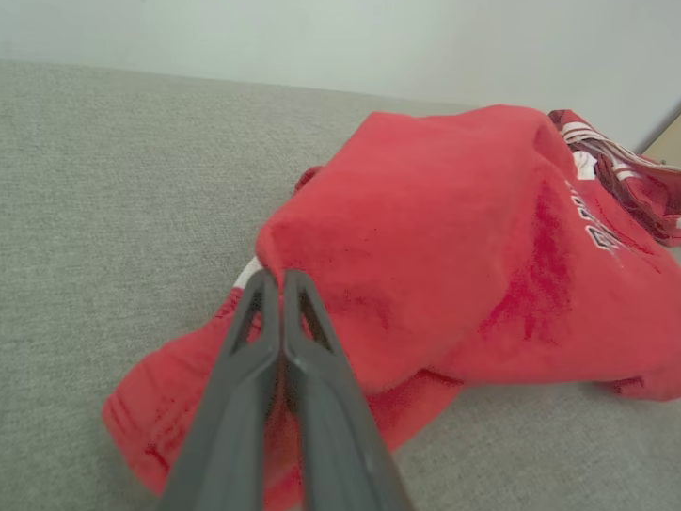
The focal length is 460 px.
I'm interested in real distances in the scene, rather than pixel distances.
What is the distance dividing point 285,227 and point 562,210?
0.417 ft

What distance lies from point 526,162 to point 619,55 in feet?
3.00

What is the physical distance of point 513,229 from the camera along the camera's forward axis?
18.1cm

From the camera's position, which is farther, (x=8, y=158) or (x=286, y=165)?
(x=286, y=165)

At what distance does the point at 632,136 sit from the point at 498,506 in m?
1.26

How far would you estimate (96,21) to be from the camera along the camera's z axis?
1.328 feet

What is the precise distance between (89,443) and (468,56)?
2.440 ft

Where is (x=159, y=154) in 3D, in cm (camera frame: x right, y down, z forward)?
(-9.4, -5.4, 22.9)

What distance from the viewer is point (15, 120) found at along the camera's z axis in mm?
199

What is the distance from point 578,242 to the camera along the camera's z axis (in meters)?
0.19

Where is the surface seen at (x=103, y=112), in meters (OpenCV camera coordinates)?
(-0.132, -0.081, 0.239)

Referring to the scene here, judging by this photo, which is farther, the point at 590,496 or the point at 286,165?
the point at 286,165

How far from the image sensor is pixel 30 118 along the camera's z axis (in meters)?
0.21

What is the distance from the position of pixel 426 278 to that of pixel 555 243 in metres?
0.08

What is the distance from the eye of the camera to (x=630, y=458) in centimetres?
22.8

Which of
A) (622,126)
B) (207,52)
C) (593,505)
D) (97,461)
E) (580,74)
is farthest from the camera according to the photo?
(622,126)

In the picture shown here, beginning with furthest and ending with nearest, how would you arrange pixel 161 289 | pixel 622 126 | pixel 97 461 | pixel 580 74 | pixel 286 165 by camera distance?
pixel 622 126, pixel 580 74, pixel 286 165, pixel 161 289, pixel 97 461

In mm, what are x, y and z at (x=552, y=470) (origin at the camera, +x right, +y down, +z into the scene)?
(86, 88, 197)

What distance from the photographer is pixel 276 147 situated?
11.36 inches

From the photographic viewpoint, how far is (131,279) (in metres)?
0.16

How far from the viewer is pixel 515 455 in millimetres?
193

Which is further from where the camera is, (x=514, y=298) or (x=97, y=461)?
(x=514, y=298)

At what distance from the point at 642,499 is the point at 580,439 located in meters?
0.03
